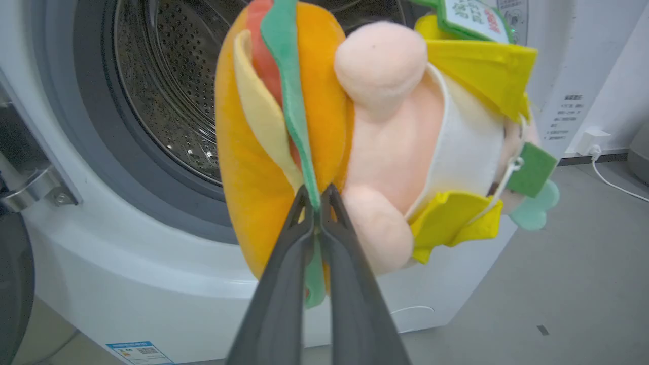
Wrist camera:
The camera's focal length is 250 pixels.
Straight-line distance, the blue sticker at column 139, row 352 to the spot at pixel column 241, row 126: 49.5 cm.
The picture puts the blue sticker at column 139, row 352 at a depth of 38.5 cm.
Looking through the camera, the spot at pixel column 89, row 181 is about 22.1 cm away.
In camera coordinates, the spot at pixel column 574, row 184 has a depth of 89.2 cm.
